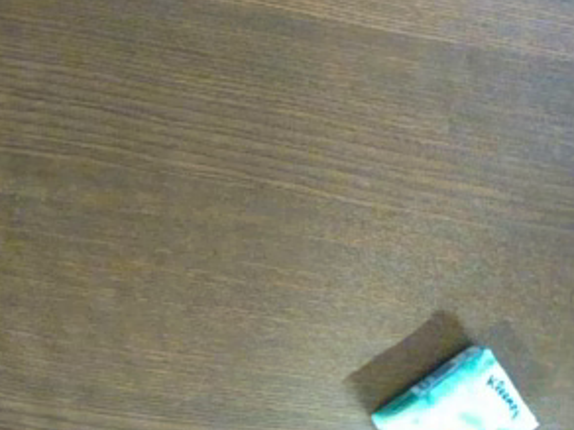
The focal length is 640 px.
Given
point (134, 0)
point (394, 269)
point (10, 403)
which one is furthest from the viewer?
point (394, 269)

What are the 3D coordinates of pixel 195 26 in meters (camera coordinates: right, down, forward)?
(-0.055, -0.110, 0.376)

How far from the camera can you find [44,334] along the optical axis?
35.0 cm

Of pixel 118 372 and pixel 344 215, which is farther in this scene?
pixel 344 215

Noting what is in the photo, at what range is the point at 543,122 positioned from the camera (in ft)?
1.369

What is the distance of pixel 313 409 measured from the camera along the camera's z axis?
0.381m

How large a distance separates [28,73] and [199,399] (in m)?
0.215

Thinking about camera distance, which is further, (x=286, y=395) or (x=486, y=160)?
(x=486, y=160)

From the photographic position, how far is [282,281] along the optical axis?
38.0cm

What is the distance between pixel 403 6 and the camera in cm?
40.3

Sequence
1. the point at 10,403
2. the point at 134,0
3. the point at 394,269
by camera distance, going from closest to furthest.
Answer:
the point at 10,403 < the point at 134,0 < the point at 394,269

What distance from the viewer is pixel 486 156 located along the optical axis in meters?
0.409

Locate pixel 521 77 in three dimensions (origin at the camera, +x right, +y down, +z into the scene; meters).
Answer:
(0.139, -0.082, 0.416)

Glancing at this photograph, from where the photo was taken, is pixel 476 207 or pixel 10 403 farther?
pixel 476 207

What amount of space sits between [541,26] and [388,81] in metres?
0.101

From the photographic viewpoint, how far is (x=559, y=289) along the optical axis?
1.363 feet

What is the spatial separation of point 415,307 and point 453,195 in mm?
71

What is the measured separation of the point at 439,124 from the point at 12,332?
28.1 cm

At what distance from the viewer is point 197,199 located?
37.2cm

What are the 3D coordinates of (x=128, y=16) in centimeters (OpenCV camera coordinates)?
(-9.3, -11.6, 36.9)

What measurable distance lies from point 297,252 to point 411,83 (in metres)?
0.122

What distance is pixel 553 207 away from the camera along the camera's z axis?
0.417 meters

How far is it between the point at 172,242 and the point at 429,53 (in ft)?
0.627
